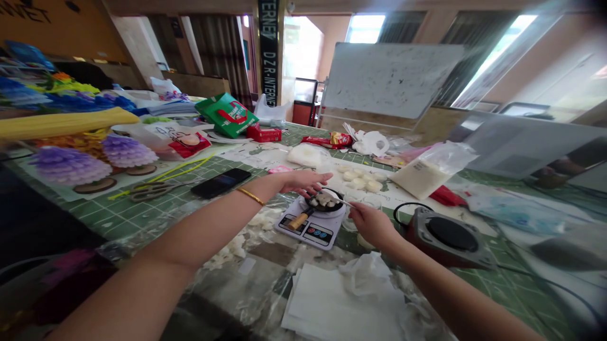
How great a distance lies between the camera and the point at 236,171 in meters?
0.535

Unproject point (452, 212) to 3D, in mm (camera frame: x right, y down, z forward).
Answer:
(486, 180, 493)

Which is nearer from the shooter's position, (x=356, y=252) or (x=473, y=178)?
(x=356, y=252)

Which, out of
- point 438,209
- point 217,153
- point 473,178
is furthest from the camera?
point 473,178

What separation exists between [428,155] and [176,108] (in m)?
1.296

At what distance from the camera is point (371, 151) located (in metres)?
0.833

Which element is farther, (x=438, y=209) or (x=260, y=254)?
(x=438, y=209)

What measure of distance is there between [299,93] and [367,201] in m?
3.161

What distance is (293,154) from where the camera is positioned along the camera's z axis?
0.633 metres

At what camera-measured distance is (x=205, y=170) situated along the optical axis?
1.737ft

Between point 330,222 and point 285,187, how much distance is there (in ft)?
0.594

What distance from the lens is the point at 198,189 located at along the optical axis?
1.449 ft

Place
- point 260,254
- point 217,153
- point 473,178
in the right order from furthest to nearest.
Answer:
point 473,178 > point 217,153 > point 260,254

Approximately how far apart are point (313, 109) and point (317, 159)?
2.794 m

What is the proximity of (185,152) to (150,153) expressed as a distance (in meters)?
0.103

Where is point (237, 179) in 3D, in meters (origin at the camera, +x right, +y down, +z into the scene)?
(-0.231, 0.034, 0.500)

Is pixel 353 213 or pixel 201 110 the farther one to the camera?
pixel 201 110

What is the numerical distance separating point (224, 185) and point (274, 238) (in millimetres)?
269

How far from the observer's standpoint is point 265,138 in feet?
2.679

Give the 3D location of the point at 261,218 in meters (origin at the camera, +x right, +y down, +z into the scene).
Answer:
(-0.107, 0.147, 0.352)

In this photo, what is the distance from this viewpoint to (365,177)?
567mm

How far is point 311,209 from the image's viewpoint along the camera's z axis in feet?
1.138

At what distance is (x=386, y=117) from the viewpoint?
2.032 metres
